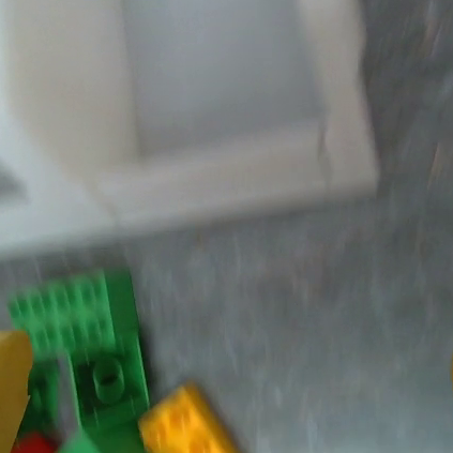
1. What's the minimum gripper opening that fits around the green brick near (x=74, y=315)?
3.4cm
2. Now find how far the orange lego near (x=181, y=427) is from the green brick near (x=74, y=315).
7.2cm
